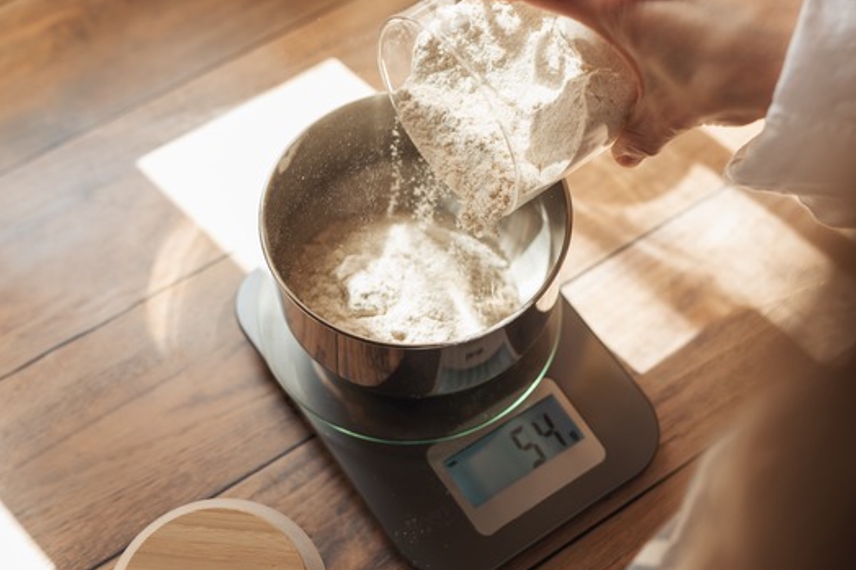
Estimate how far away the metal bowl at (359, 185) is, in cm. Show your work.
Endpoints: (259, 237), (571, 237)
True span ≈ 23.5 cm
Span in the image = 571 − 259 = 312 px
Focal length ≈ 1140 px
Distance = focal length × true span ÷ span in the image = 1140 × 23.5 ÷ 312 = 85.9 cm
